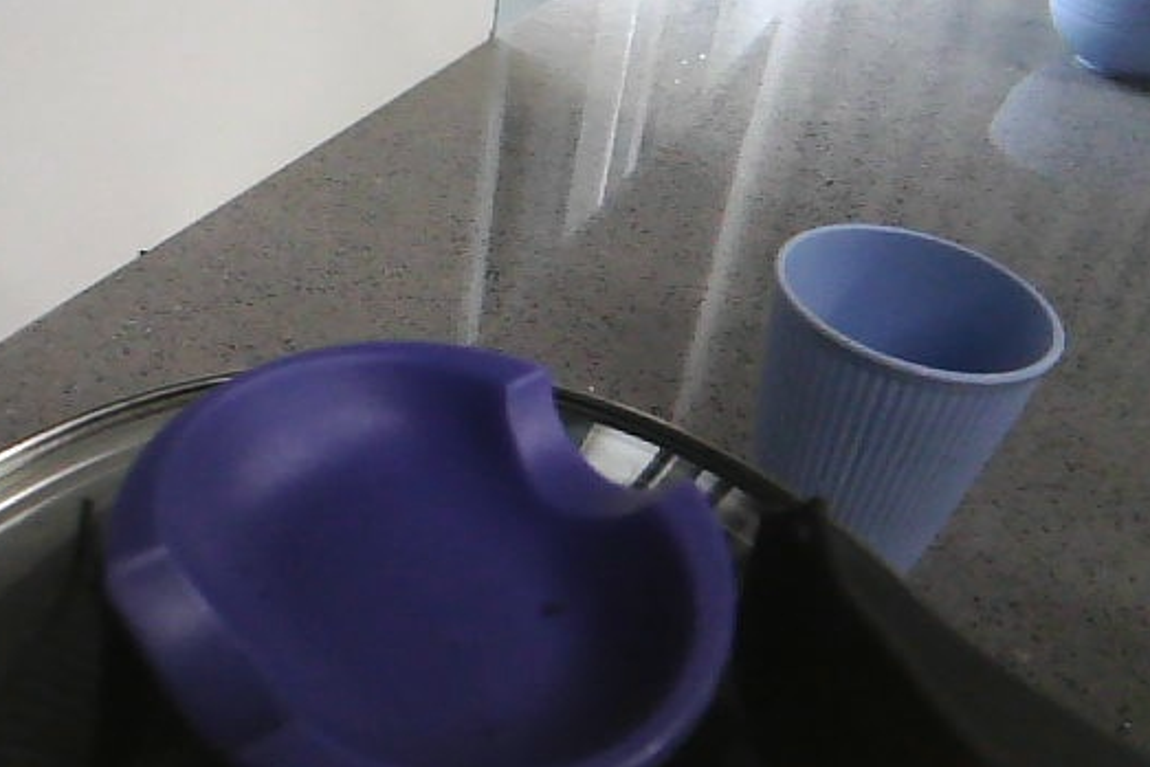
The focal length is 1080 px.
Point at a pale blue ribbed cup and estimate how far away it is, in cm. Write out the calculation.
Pixel: (902, 370)
Endpoints: (775, 297), (996, 449)
Size in the image = √((996 - 775)² + (449 - 297)²) = 268 px
Physical size ≈ 7.7 cm
Distance = focal length · physical size / size in the image = 1080 · 7.7 / 268 = 31.0 cm
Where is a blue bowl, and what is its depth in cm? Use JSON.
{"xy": [1113, 9], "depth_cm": 75.1}
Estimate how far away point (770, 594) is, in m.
0.095
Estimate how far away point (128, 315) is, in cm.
44.2
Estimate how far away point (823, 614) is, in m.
0.087
